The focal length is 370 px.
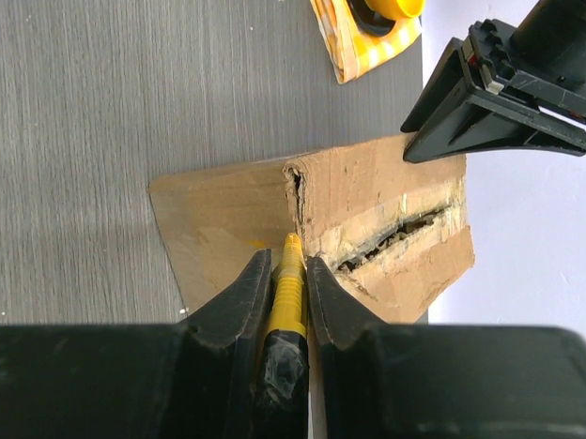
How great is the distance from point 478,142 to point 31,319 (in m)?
0.35

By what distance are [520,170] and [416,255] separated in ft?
1.46

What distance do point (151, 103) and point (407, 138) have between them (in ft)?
0.72

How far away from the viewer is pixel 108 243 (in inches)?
11.75

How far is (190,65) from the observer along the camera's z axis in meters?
0.35

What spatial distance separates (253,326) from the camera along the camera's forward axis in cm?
7.5

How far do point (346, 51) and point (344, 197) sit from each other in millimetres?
339

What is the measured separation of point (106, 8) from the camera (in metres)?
0.29

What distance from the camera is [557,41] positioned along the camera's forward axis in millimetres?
211

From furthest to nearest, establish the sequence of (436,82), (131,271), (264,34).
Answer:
(264,34) → (131,271) → (436,82)

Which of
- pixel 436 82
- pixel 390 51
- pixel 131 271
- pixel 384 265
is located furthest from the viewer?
pixel 390 51

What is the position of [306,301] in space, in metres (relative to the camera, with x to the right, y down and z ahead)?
(0.004, 0.024, 0.110)

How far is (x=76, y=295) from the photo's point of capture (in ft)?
0.93

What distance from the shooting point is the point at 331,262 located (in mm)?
219

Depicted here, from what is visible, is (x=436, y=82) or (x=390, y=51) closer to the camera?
(x=436, y=82)

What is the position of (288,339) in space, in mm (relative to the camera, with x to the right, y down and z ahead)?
(-1, 28, 87)

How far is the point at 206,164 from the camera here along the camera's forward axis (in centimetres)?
36.2

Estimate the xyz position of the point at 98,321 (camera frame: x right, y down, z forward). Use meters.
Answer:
(-0.156, 0.082, 0.293)

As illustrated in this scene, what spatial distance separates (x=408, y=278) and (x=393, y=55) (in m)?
0.43

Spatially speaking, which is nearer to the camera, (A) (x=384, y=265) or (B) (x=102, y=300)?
(A) (x=384, y=265)

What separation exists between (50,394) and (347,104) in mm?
533

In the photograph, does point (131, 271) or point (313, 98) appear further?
point (313, 98)

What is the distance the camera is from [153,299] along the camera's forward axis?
325 millimetres
